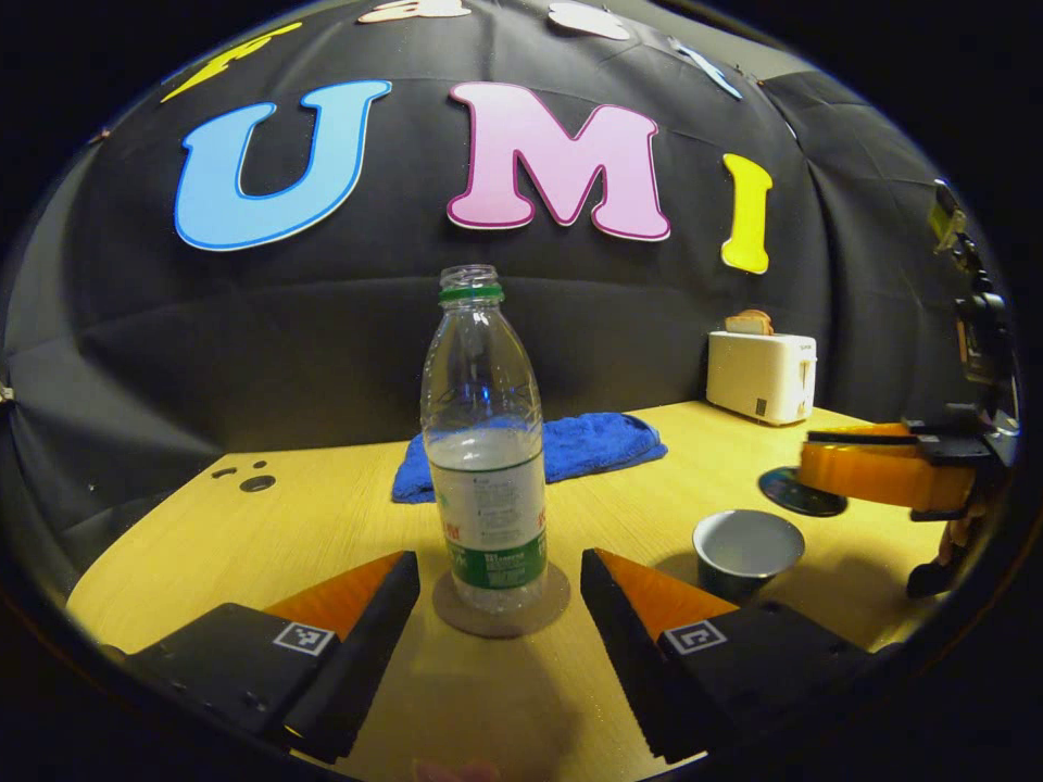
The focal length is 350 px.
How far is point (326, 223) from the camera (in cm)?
33.7
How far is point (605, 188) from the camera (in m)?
0.396
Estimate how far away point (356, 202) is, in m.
0.337
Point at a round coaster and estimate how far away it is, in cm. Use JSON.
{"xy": [492, 626], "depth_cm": 15.5}
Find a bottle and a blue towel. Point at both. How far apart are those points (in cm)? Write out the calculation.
Bottle: at (482, 411), depth ≈ 14.2 cm
Blue towel: at (599, 441), depth ≈ 41.8 cm
Difference in the image plane ≈ 14.1 cm
Depth difference = 41.8 - 14.2 = 27.6 cm
Total distance = sqrt(difference in the image plane^2 + depth difference^2) = sqrt(14.1^2 + 27.6^2) = 31.0 cm
